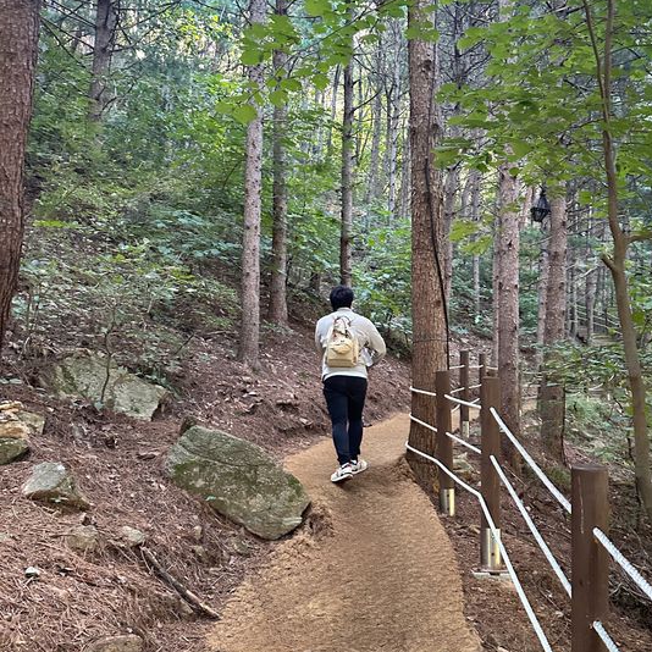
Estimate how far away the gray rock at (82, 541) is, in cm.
368.8
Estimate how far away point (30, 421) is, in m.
5.070
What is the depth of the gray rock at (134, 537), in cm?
400.8
